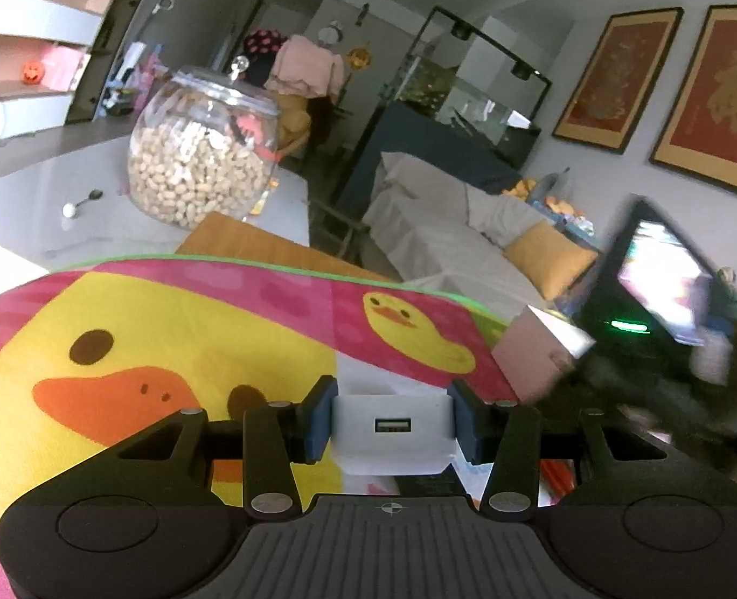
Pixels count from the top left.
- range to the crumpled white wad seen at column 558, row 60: crumpled white wad not found
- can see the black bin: 0
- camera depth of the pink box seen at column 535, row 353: 35.7cm
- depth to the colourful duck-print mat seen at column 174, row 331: 21.5cm
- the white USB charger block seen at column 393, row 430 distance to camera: 11.7cm
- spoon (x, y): column 72, row 208
